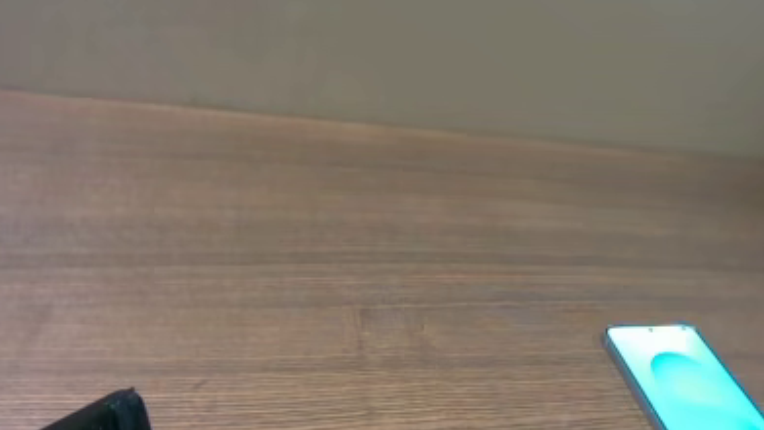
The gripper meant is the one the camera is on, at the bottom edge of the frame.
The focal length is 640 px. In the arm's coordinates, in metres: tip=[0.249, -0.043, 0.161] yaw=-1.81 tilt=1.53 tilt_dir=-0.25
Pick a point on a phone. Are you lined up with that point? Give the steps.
Phone: at (704, 413)
Spot straight below the gripper: below the picture
Offset right in the picture ≈ 0.174 m
Offset up in the picture ≈ 0.190 m
Picture right, in the arm's axes = (cos(yaw), sin(yaw)) = (cos(-1.81), sin(-1.81)) = (-0.237, -0.972)
Picture up, in the arm's axes = (-sin(yaw), cos(yaw)) = (0.972, -0.237)
Move = offset right × picture right + offset up × picture up = 0.174 × (-0.237, -0.972) + 0.190 × (0.972, -0.237) = (0.143, -0.214) m
Target = tip + move = (0.249, -0.043) + (0.143, -0.214) = (0.392, -0.257) m
Length of the move = √(0.143² + (-0.214)²) = 0.257 m
Lined up (within 0.02 m)? 0.257 ≥ 0.02, so no
